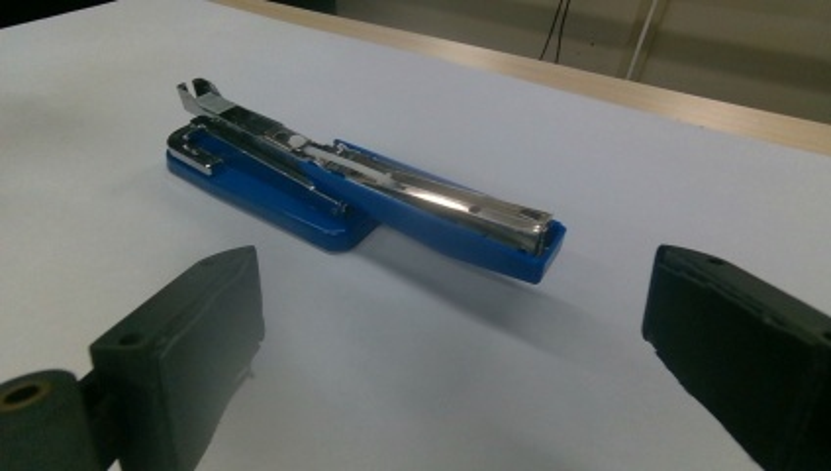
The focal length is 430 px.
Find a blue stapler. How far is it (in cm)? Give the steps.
Position in the image: (328, 191)
Opposite edges: (337, 250), (374, 153)
Apparent span = √((374 − 337)² + (250 − 153)²) = 104 px
True span ≈ 4.6 cm
Distance from the camera = focal length × true span / apparent span = 430 × 4.6 / 104 = 19.0 cm
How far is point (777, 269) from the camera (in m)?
0.18
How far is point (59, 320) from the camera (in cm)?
16.5
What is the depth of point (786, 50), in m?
1.08
